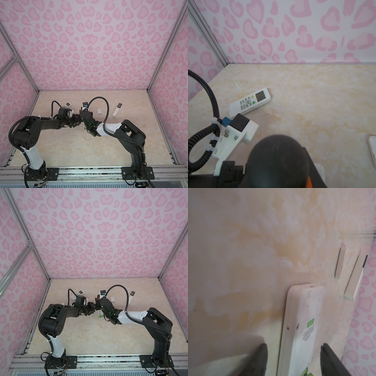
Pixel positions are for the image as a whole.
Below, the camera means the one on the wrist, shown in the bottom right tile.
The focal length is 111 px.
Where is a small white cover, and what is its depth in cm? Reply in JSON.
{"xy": [339, 263], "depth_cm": 20.4}
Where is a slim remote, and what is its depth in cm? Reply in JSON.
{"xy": [353, 277], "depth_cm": 33.0}
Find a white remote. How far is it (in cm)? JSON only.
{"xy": [304, 316], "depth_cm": 10.6}
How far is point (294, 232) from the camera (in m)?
0.096
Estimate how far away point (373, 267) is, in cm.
65.1
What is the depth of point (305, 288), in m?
0.101
